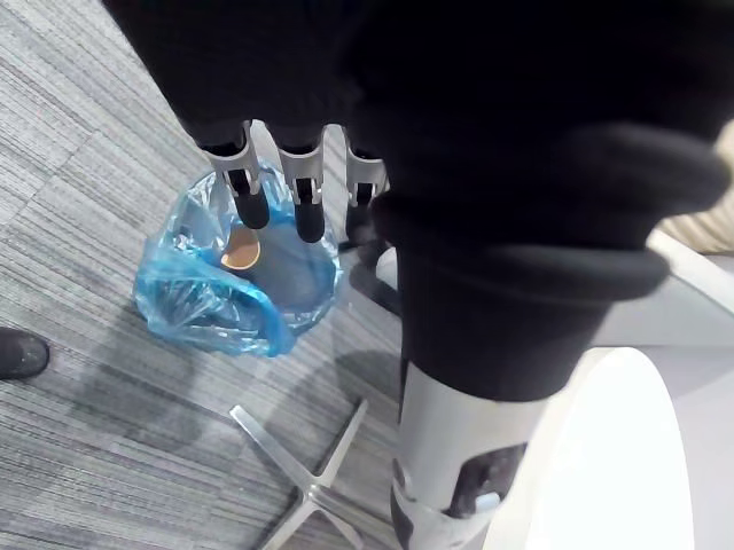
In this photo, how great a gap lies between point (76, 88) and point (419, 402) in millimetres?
697

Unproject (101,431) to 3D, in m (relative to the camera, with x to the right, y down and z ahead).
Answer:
(-0.397, 0.211, 0.504)

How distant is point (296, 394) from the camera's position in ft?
2.287

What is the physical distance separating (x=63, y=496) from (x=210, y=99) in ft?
2.146

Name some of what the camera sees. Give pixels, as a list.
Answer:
- small bin (247, 281)

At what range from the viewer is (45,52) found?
0.487 metres

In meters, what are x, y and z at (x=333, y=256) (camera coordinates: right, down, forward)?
(-0.061, -0.044, 0.499)

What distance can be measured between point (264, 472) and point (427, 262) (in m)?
0.712

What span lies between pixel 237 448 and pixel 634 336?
30.27 inches

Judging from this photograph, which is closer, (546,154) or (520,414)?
(546,154)

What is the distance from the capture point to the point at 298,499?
683 mm

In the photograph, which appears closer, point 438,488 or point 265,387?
point 438,488

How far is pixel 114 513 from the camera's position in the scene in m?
0.507

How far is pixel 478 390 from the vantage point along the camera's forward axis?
7.5 cm

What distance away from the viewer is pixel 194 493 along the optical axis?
1.882ft

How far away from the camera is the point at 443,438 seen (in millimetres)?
89

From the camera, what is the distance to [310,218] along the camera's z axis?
169mm

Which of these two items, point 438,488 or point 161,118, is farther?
point 161,118
